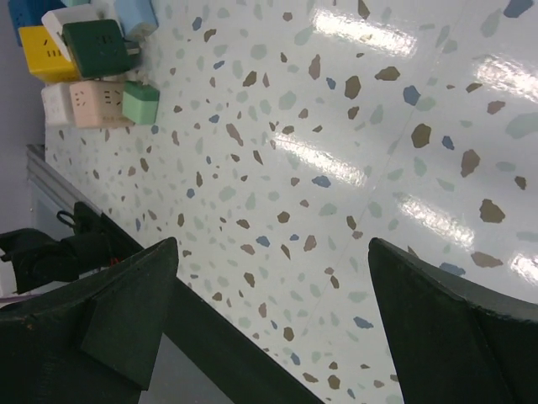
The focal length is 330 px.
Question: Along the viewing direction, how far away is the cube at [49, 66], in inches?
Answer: Close to 16.8in.

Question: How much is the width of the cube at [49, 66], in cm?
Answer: 4.8cm

